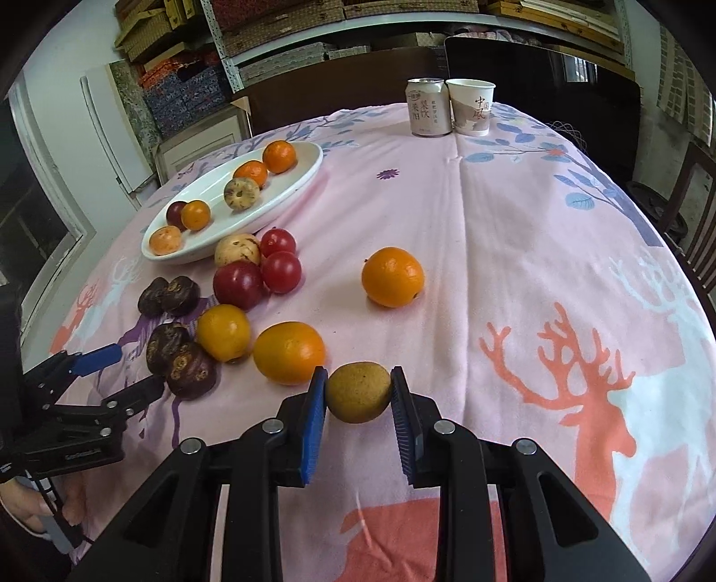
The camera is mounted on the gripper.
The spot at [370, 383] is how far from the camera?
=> It's roughly 10.5 cm from the lens.
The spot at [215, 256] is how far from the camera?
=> It's roughly 20.5 cm from the lens.
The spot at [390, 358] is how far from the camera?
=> It's roughly 15.2 cm from the lens.
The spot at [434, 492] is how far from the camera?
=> It's roughly 10.2 cm from the lens.
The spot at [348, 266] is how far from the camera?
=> It's roughly 20.4 cm from the lens.
